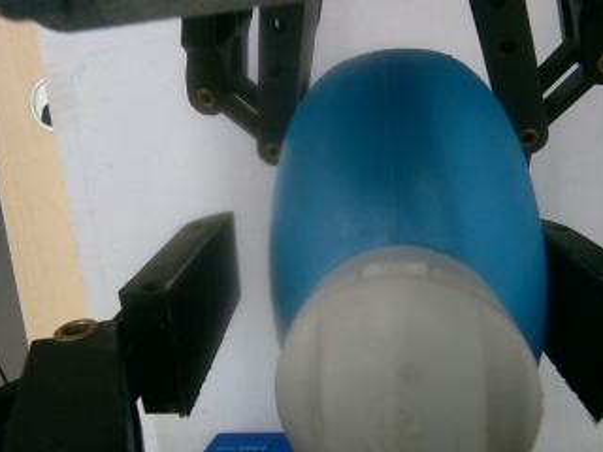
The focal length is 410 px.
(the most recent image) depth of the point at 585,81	7.4 cm
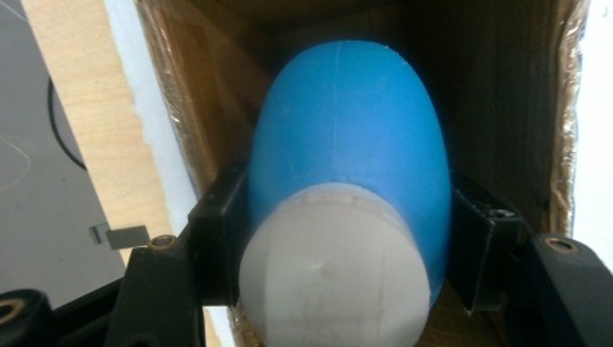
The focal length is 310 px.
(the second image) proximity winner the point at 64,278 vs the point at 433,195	the point at 433,195
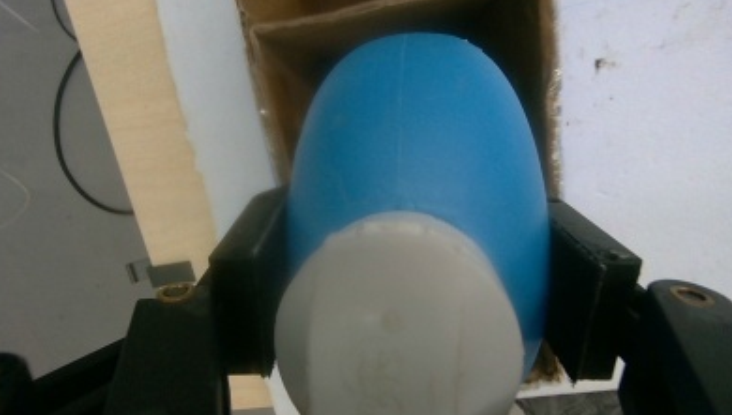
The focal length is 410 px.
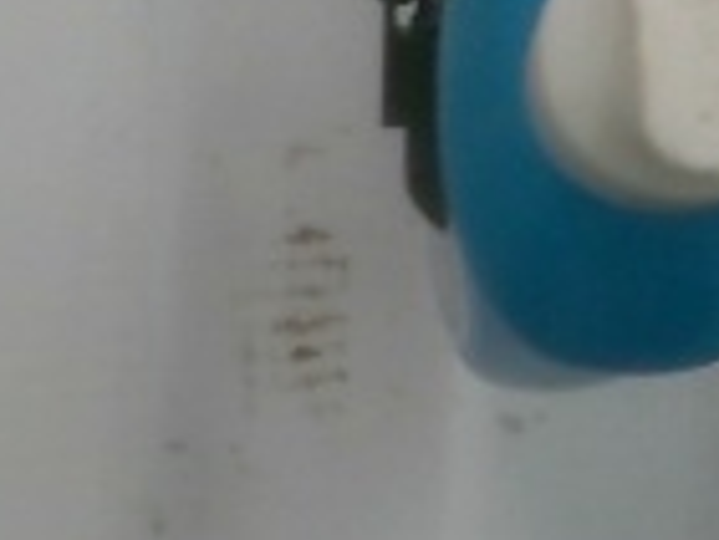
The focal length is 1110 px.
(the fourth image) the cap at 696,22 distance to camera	12.0 cm
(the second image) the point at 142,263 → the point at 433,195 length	6.9 cm
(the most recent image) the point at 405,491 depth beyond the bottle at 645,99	29.3 cm
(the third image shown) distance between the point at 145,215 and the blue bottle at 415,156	34.6 cm
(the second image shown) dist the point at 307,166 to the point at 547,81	6.7 cm
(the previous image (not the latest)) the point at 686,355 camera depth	5.7 cm
